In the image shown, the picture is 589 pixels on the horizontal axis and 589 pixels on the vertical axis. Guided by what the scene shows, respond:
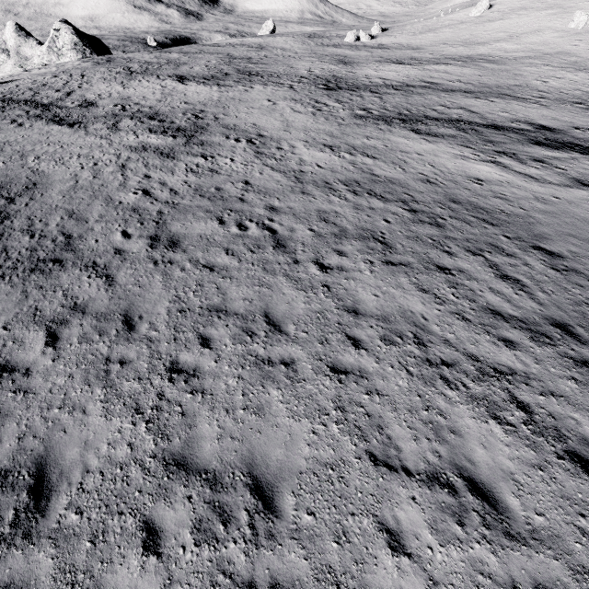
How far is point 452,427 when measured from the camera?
6383 mm

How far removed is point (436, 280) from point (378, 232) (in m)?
3.25

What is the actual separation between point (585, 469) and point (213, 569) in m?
7.20

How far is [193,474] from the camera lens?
18.7ft

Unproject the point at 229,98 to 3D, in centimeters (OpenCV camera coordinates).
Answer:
(-666, -2016, 3022)

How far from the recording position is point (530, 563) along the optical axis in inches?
189

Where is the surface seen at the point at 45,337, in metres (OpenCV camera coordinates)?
(-6.78, 1.16, 8.02)

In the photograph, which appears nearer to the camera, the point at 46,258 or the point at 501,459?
the point at 501,459

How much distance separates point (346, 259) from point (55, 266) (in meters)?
10.2

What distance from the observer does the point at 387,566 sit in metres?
4.77

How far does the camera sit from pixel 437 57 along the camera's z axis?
52.0m

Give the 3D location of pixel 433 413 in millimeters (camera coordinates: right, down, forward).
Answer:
(3103, 2670, 6598)

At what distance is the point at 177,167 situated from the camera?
16797 millimetres

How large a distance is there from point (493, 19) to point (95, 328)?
9702 centimetres

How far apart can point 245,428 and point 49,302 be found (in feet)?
24.3

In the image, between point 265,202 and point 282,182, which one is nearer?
point 265,202

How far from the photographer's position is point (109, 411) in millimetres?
6555

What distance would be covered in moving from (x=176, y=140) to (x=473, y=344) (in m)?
21.5

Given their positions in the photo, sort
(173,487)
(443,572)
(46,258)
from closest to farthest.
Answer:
(443,572) → (173,487) → (46,258)

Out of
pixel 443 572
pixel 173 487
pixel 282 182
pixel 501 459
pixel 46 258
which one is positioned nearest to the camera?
pixel 443 572

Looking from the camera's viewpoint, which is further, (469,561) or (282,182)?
(282,182)

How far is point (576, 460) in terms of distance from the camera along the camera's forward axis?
19.5 ft

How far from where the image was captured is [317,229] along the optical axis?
39.8ft
